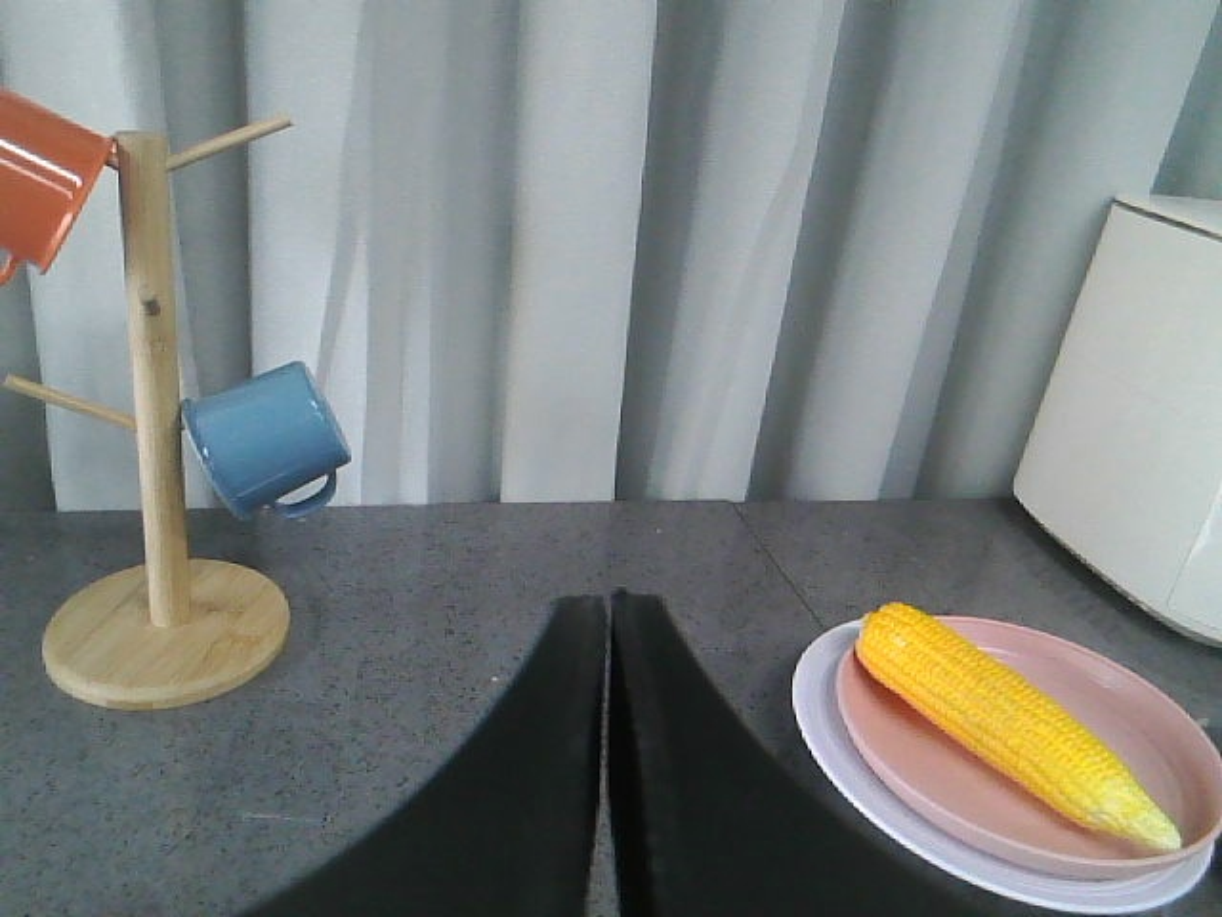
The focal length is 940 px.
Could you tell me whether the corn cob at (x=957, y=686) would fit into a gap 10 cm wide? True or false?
true
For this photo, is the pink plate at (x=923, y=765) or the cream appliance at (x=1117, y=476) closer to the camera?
The pink plate, it seems.
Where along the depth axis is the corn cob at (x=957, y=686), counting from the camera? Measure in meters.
Around 0.516 m.
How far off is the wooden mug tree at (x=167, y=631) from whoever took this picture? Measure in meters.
Roughly 0.547 m.
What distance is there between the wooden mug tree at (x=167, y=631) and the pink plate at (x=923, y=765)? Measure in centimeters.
The distance is about 43.1 cm.
